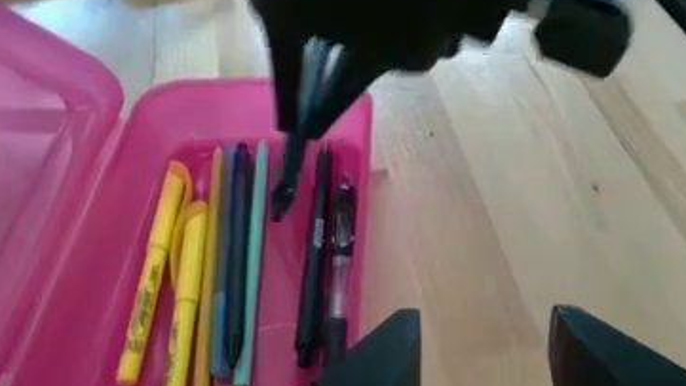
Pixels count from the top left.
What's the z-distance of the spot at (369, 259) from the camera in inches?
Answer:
About 12.6 inches
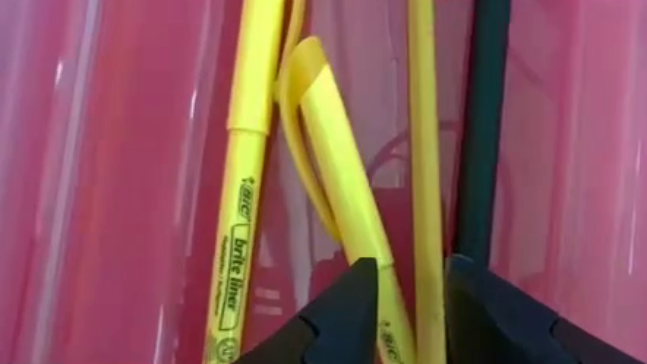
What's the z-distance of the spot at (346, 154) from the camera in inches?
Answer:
About 4.7 inches
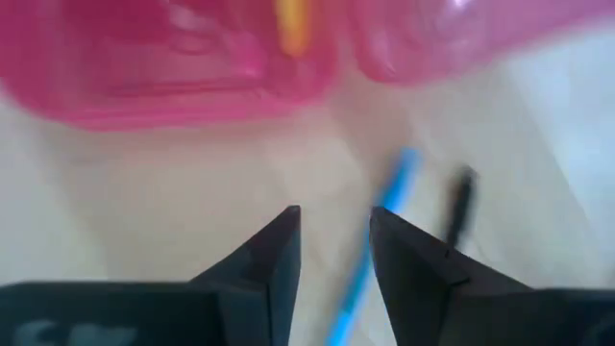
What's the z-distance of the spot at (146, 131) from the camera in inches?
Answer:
About 6.5 inches
